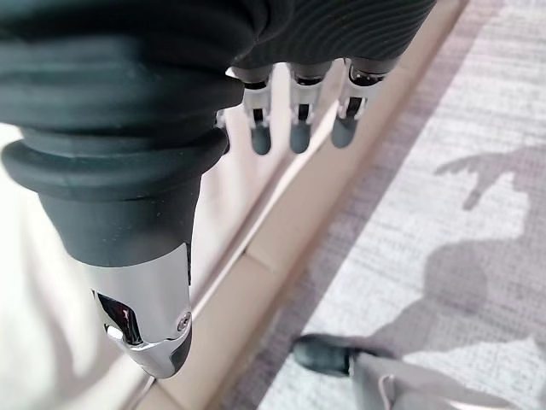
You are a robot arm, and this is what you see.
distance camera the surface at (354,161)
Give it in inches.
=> It's about 17.4 in away.
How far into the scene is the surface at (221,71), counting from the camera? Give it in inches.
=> 2.4 in or so.
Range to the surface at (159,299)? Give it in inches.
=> It's about 2.6 in away.
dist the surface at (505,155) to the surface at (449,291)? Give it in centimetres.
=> Roughly 36.4 cm.
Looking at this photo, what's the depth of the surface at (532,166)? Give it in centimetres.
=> 59.9 cm or so.
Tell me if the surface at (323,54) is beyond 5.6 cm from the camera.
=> yep
